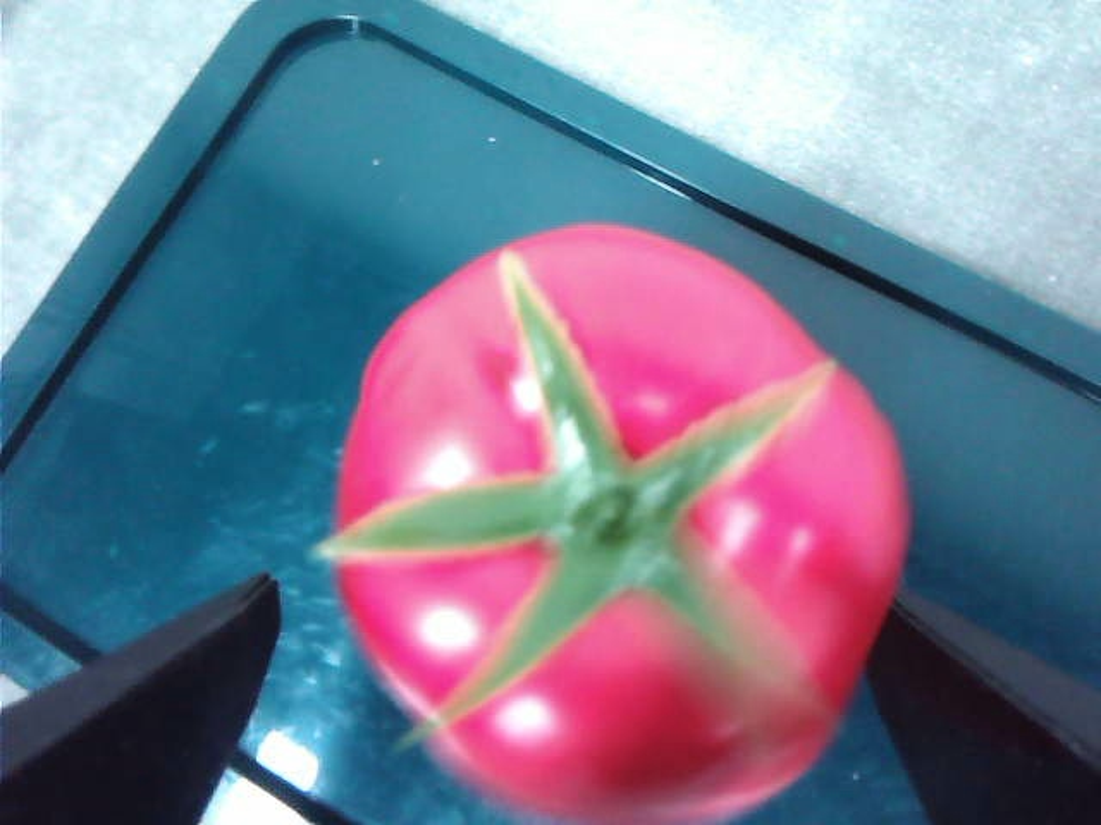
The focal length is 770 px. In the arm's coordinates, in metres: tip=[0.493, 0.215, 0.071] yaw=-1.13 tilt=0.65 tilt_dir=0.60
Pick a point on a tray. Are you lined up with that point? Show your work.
Tray: at (174, 346)
Going straight down, the gripper lands at: (570, 596)
Offset right in the picture ≈ -0.083 m
Offset up in the picture ≈ 0.050 m
Picture right, in the arm's axes = (cos(yaw), sin(yaw)) = (cos(-1.13), sin(-1.13)) = (0.427, -0.904)
Picture up, in the arm's axes = (-sin(yaw), cos(yaw)) = (0.904, 0.427)
Move = offset right * picture right + offset up * picture up = -0.083 * (0.427, -0.904) + 0.050 * (0.904, 0.427) = (0.010, 0.096) m
Target = tip + move = (0.493, 0.215) + (0.010, 0.096) = (0.503, 0.311) m
Distance to move = sqrt(0.010^2 + 0.096^2) = 0.097 m
Lined up (within 0.02 m)? 0.097 >= 0.02, so no
